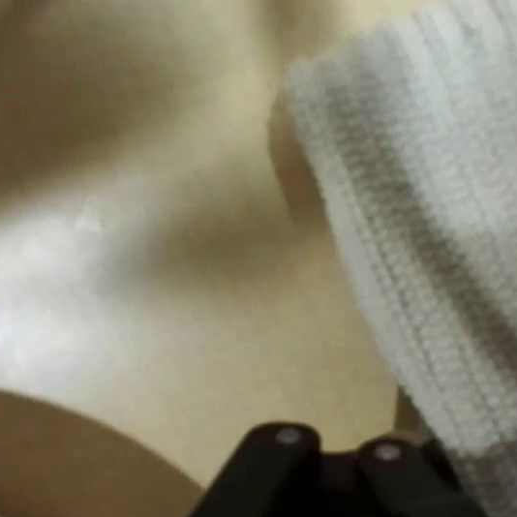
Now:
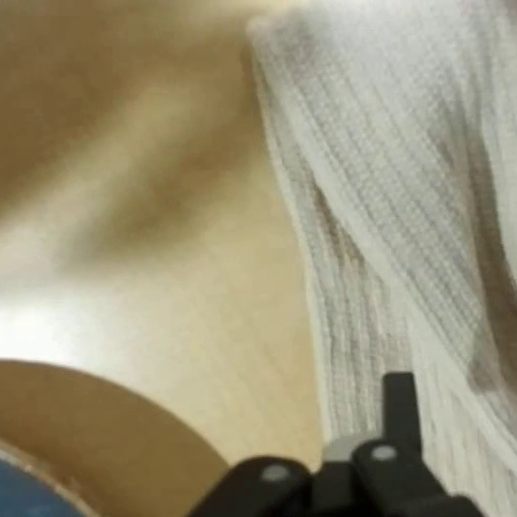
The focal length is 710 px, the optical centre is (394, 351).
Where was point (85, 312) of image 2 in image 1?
[116, 344]
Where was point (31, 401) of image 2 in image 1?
[28, 445]
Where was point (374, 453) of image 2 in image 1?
on the gripper
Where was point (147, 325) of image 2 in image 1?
[195, 375]
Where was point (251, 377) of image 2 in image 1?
hidden
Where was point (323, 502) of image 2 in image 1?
on the gripper
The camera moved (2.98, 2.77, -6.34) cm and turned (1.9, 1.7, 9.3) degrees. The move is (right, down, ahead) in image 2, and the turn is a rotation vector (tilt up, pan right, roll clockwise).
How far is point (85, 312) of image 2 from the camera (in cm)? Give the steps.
In image 1: (116, 344)
Lens distortion: small
Corrected for the turn = (116, 344) rotated by (-1.9, -1.7, -9.3) degrees = (96, 415)
Parallax in y = 415 - 312 = 103 px
Pixels from centre = 415 - 351 = 64 px
Depth = (focal length * move down - pixels from centre * move ahead) / parallax = (710 * 2.77 - 64 * (-6.34)) / 103 = (1966.7 - (-405.76)) / 103 = 2372.46 / 103 = 23.0 cm
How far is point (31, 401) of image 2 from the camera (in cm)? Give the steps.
In image 1: (28, 445)
Lens distortion: small
Corrected for the turn = (28, 445) rotated by (-1.9, -1.7, -9.3) degrees = (21, 532)
Parallax in y = 532 - 401 = 131 px
Pixels from centre = 532 - 351 = 181 px
Depth = (focal length * move down - pixels from centre * move ahead) / parallax = (710 * 2.77 - 181 * (-6.34)) / 131 = (1966.7 - (-1147.54)) / 131 = 3114.24 / 131 = 23.8 cm
